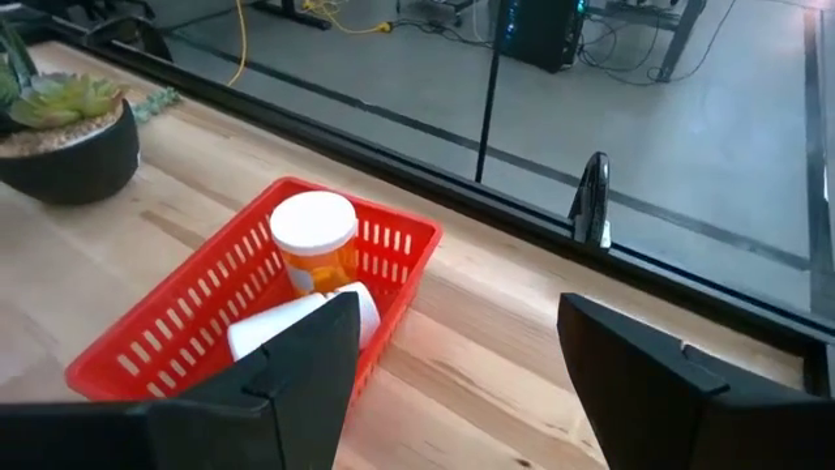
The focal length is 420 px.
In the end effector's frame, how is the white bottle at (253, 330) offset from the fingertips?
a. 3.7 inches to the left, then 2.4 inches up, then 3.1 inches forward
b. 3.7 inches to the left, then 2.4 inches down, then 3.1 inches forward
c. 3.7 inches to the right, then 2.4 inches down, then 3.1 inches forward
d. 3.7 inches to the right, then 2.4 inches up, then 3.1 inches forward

b

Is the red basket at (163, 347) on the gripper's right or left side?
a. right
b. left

b

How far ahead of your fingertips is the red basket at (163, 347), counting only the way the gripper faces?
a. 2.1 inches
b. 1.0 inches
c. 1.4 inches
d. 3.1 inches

d

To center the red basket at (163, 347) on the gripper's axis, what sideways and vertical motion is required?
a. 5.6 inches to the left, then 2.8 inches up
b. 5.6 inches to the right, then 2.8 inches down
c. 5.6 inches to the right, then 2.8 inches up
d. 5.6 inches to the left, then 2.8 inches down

d

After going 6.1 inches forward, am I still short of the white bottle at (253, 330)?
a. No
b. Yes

a

